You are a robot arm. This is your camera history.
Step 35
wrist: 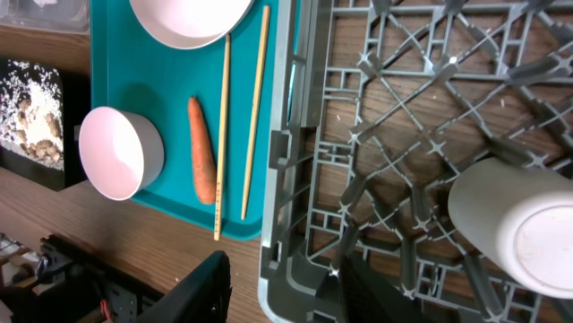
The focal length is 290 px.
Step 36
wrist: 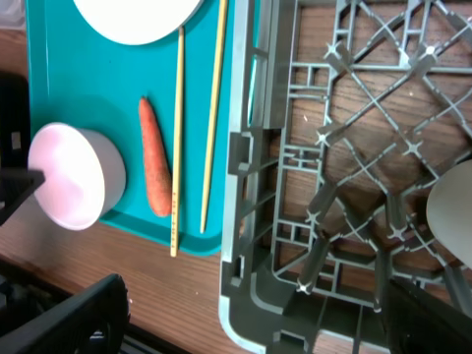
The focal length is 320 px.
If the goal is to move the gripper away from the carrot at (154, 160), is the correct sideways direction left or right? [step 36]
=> right
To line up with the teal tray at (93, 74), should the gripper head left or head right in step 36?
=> left
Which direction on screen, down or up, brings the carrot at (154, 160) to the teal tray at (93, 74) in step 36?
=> up
